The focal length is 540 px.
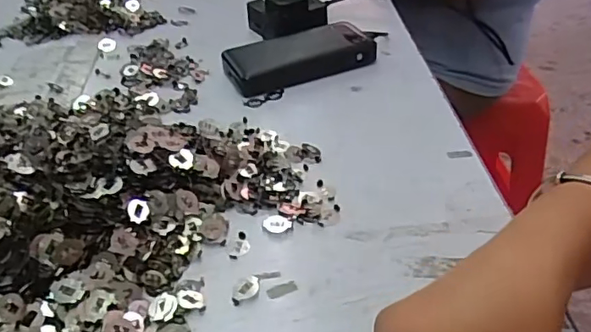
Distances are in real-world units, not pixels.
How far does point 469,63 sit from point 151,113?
567mm

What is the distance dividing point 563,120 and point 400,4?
1.28m

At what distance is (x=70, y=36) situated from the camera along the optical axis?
2.204 ft

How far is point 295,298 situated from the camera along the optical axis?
1.148ft

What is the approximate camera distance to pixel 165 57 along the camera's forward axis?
2.014 ft

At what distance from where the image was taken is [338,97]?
53.6 cm

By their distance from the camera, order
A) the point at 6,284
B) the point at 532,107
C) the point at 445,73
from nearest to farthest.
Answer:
the point at 6,284, the point at 445,73, the point at 532,107

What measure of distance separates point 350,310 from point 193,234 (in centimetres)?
12.2

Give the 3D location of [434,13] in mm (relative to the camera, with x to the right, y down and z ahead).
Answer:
(206, -225, 791)

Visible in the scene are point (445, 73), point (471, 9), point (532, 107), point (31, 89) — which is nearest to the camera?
point (31, 89)

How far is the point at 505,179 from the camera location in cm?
125.5

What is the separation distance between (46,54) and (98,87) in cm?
12.2

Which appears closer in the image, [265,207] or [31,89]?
[265,207]

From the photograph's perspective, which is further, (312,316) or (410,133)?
(410,133)

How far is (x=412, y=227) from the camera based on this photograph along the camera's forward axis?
394mm

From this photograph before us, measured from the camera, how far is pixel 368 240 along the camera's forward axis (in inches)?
15.21

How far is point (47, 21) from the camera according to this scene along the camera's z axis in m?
0.69

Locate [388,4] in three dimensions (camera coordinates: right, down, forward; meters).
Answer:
(0.123, -0.215, 0.710)

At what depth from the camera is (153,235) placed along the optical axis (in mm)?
372

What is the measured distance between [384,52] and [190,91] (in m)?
0.22

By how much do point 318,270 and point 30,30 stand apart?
54.5 centimetres

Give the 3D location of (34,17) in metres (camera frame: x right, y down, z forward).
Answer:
(-0.350, -0.199, 0.712)

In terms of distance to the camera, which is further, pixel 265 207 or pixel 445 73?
pixel 445 73
